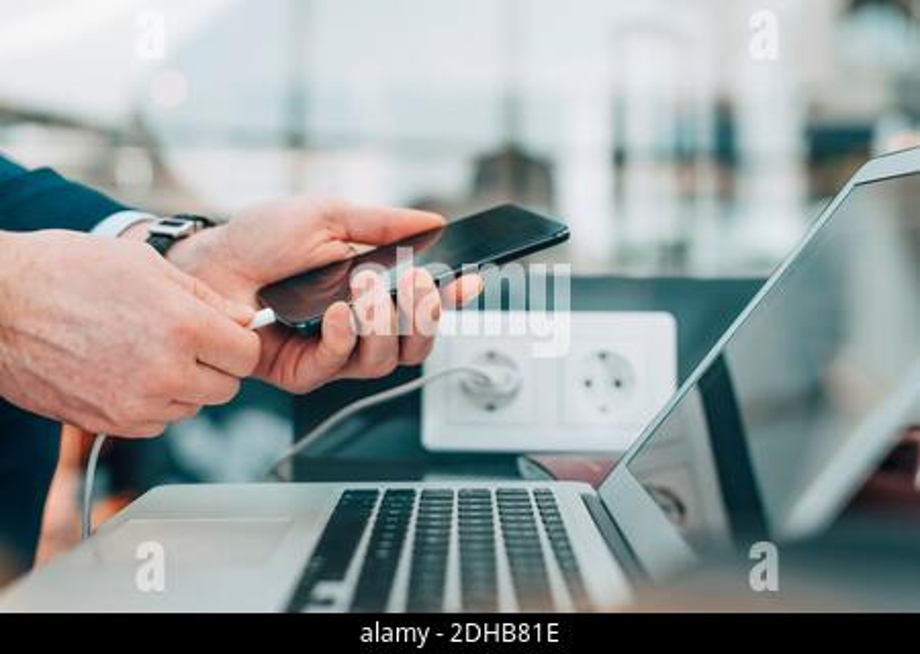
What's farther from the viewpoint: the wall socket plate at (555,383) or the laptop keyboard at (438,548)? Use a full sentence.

Ranking the wall socket plate at (555,383) and the laptop keyboard at (438,548) by depth, the farther comes out as the wall socket plate.

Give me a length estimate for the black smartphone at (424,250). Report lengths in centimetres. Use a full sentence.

The physical length of the black smartphone at (424,250) comes to roughly 15.0 cm.

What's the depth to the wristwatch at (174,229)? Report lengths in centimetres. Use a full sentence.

The estimated depth of the wristwatch at (174,229) from the camera is 74.1 cm.

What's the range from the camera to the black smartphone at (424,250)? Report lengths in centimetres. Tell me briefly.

The black smartphone at (424,250) sits 69.1 cm from the camera.

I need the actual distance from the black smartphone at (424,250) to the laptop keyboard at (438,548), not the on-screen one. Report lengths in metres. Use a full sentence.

Measured in 3D, the distance from the black smartphone at (424,250) to the laptop keyboard at (438,548) is 0.202 m.

